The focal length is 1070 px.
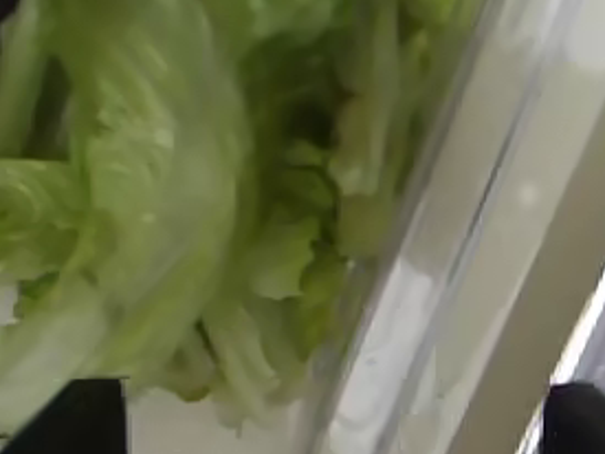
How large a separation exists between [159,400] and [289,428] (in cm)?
3.0

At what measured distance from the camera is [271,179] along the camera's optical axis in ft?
0.624

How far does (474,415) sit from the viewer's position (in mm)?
238

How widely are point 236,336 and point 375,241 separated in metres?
0.037

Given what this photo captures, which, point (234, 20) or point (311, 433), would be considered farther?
point (311, 433)

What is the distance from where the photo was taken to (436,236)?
0.744 feet

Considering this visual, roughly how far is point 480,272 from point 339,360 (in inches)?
1.44

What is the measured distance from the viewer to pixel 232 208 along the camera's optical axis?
0.187 metres

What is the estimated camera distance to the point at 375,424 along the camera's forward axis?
0.794 ft

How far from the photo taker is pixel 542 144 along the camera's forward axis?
216mm

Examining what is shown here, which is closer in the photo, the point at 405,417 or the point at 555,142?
the point at 555,142

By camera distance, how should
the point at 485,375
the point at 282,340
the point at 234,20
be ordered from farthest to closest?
the point at 485,375 → the point at 282,340 → the point at 234,20

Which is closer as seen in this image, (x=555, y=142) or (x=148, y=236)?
(x=148, y=236)

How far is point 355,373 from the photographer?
23.9 cm

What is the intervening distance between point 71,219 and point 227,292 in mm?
33

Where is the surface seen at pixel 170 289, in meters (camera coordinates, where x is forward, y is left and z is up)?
(0.191, 0.023, -0.011)

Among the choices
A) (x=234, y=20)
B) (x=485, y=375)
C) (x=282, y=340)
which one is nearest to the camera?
(x=234, y=20)

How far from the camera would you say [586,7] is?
20.7 cm

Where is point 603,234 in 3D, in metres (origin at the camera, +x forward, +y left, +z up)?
(0.220, -0.062, -0.002)

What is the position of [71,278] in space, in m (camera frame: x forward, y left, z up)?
(0.198, 0.042, -0.009)

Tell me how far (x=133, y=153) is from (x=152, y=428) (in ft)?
0.300

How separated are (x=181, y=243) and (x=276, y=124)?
2.6 centimetres

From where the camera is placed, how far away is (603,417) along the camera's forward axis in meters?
0.106
